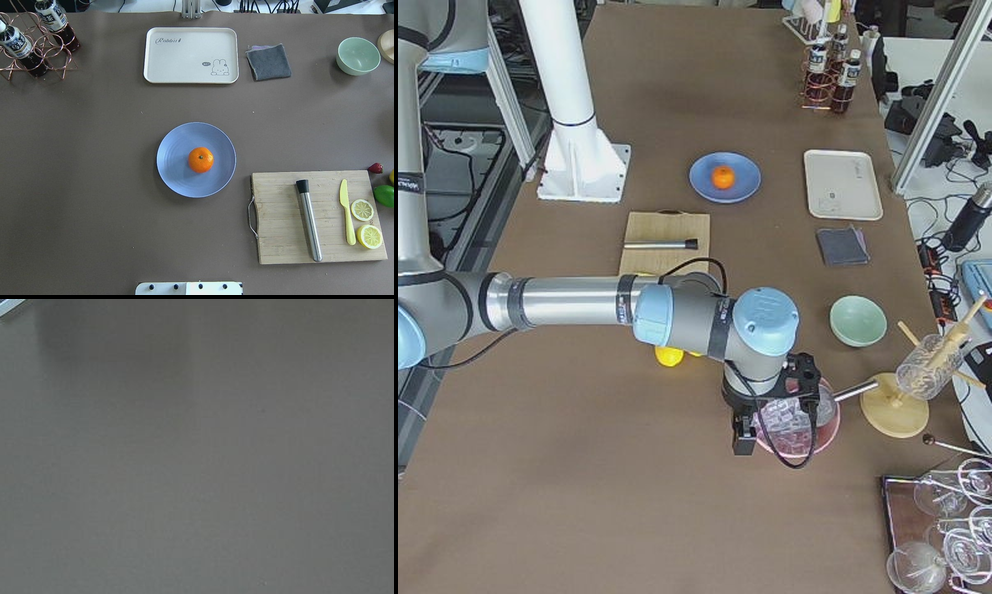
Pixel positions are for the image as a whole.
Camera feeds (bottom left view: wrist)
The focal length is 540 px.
If I'm looking through this camera, how far away is the spot at pixel (186, 487)? Report lengths in inches. approximately 16.0 inches
The spot at pixel (369, 492) to the spot at pixel (95, 538), how far? Report lengths in inches. approximately 8.1 inches
Can you estimate how far the spot at pixel (151, 523) is from the spot at pixel (379, 545)? Report lengths in inches. approximately 6.4 inches
